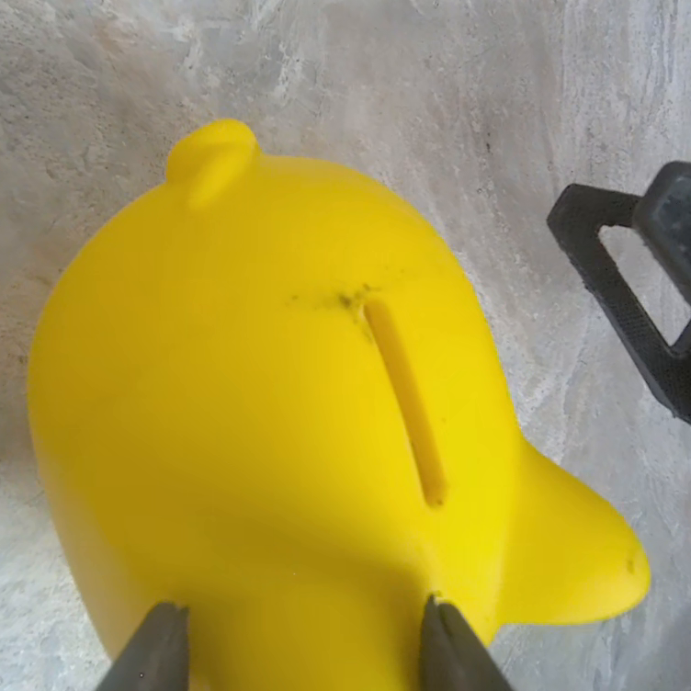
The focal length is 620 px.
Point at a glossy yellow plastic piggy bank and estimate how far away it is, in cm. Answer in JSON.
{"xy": [296, 471], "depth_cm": 8.9}
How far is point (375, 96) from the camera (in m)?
0.234
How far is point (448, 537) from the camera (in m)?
0.092
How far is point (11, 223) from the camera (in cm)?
16.0
